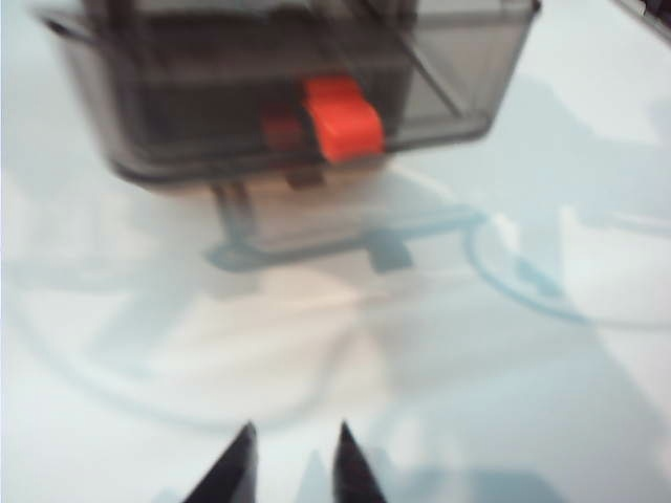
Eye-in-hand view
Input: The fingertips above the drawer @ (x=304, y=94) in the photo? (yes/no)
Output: No
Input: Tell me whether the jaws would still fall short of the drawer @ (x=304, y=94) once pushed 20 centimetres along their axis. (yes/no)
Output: No
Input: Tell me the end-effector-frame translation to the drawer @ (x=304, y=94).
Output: Left 0.4 centimetres, up 5.1 centimetres, forward 8.3 centimetres
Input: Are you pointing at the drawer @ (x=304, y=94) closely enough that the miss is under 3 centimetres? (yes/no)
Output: No
